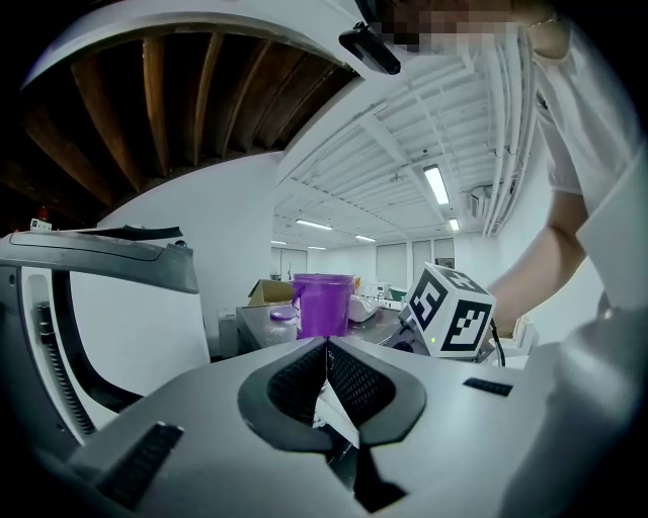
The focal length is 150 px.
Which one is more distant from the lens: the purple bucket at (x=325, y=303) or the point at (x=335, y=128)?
the point at (x=335, y=128)

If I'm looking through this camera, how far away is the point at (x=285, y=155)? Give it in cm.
163.5 centimetres

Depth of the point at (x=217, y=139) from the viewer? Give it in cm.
94.3 centimetres

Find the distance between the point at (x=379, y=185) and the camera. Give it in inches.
101.2 inches

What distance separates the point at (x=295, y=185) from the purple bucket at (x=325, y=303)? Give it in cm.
278.1 centimetres

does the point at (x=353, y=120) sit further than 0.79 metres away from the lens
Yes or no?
yes

